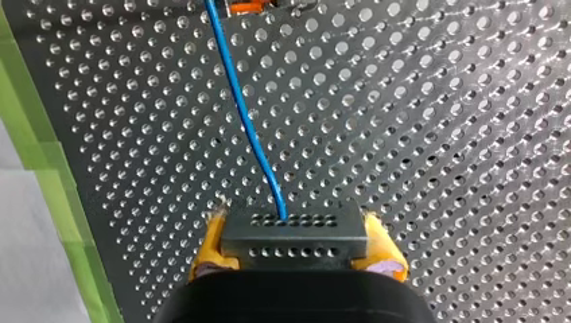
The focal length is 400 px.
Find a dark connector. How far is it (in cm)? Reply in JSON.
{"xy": [294, 228], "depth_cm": 11.9}
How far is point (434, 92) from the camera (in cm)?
31.2
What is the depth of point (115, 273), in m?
0.440
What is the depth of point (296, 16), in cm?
30.6
